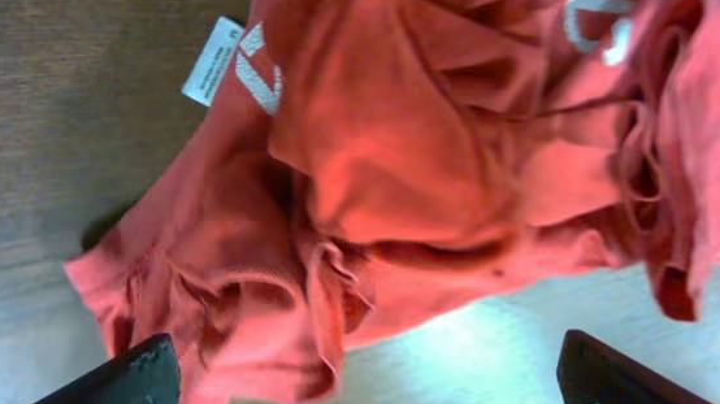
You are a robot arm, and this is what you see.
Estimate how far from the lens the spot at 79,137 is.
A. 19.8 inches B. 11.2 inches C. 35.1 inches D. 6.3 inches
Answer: D
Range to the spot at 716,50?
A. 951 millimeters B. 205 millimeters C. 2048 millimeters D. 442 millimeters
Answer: B
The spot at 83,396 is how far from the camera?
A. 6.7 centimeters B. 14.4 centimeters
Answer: A
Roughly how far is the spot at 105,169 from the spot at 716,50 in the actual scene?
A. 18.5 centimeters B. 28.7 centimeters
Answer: B
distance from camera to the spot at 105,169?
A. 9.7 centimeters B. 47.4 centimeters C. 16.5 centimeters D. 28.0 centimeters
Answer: C
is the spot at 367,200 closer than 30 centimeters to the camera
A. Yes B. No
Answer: A
